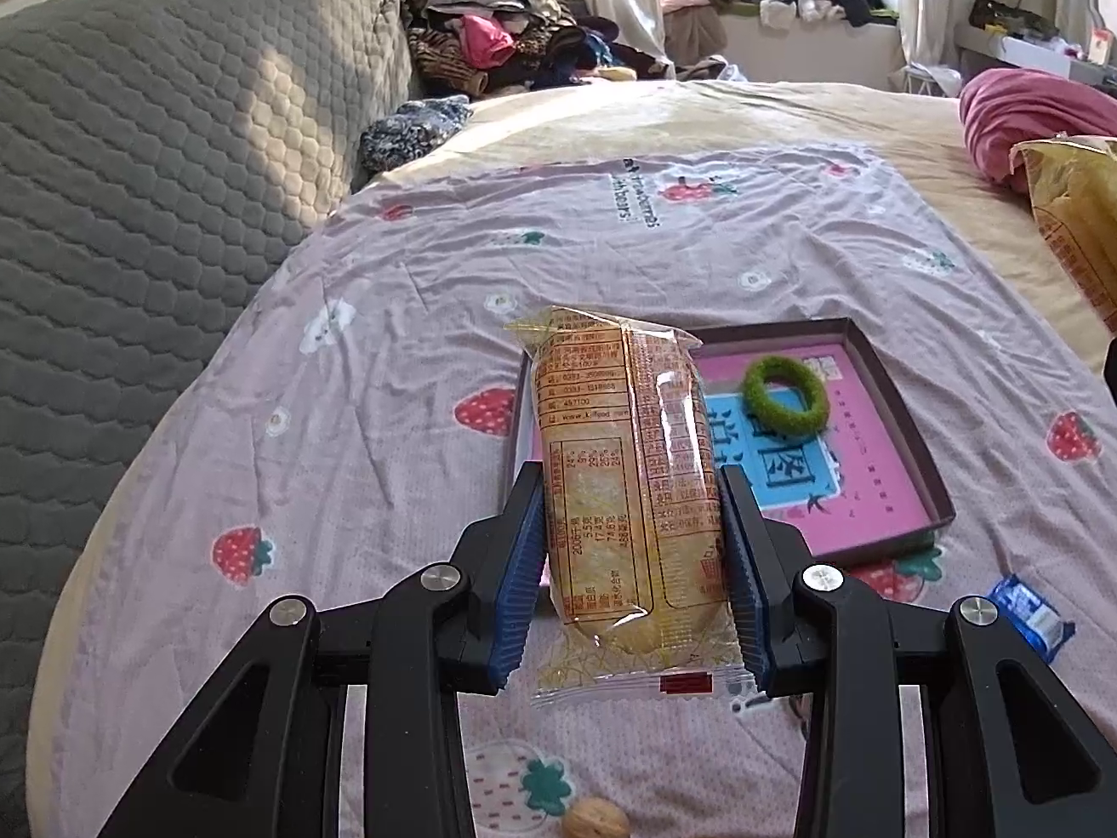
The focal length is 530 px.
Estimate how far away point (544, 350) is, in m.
0.129
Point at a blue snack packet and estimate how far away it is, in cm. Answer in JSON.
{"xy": [1030, 612], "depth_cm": 22.8}
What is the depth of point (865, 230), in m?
0.631
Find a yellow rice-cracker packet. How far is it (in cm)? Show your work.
Position in the image: (634, 504)
Endpoints: (546, 506), (717, 493)
Size in the image = sqrt((717 - 546)^2 + (506 - 493)^2) = 171 px
Actual size: about 3.6 cm
Depth = focal length * actual size / size in the image = 530 * 3.6 / 171 = 11.2 cm
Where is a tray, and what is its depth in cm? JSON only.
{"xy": [865, 493], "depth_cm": 34.7}
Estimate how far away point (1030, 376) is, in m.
0.414
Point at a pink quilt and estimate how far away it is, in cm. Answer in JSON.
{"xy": [1007, 105], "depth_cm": 68.7}
